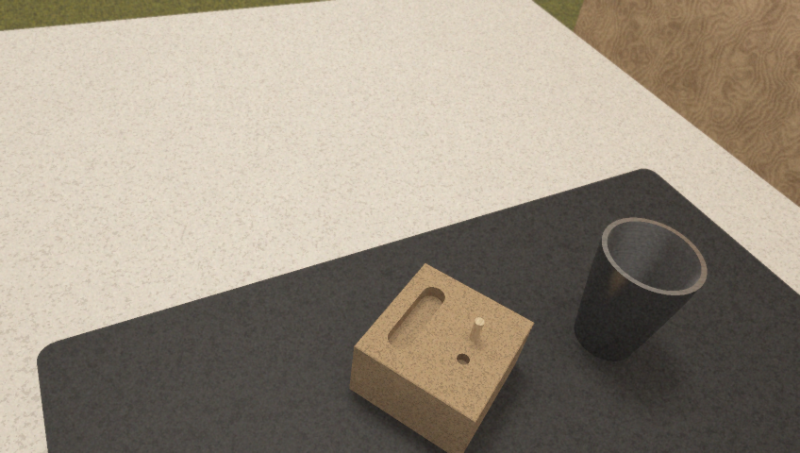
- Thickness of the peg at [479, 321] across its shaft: 0.2in
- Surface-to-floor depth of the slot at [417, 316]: 0.3in
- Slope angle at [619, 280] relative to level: 86°
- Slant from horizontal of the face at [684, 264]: 85°
